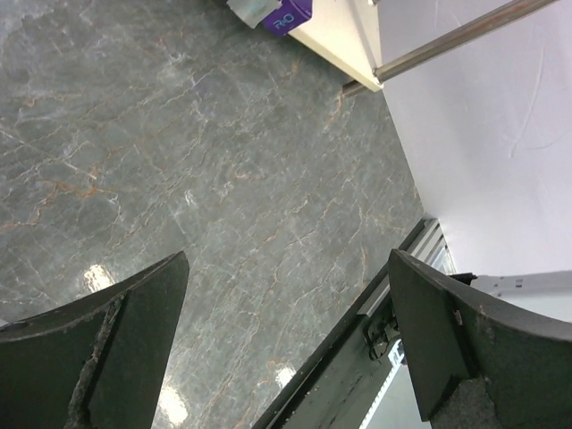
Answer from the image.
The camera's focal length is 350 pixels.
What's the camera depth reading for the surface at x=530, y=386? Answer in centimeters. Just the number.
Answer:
6.1
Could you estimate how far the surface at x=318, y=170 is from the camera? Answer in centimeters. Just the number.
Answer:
54.1
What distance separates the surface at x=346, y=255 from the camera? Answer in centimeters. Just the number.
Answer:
55.7
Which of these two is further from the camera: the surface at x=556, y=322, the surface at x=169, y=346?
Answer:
surface at x=169, y=346
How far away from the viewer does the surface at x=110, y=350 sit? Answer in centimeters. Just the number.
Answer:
8.5
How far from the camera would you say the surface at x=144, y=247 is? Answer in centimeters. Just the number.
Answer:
33.1
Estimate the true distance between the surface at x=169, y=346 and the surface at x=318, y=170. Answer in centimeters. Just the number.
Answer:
43.9
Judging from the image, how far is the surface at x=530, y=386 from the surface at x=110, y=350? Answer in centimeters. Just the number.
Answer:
9.0
